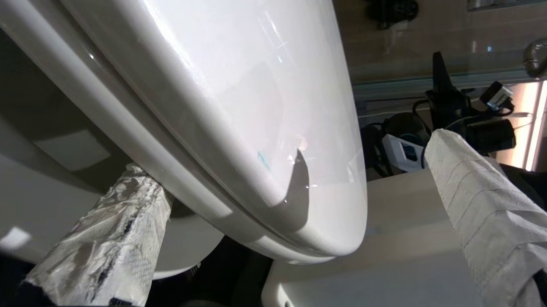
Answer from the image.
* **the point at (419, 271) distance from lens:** 30.3 cm
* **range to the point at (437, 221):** 32.6 cm
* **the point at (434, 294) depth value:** 31.2 cm
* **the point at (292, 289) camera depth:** 32.6 cm
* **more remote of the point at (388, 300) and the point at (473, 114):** the point at (473, 114)
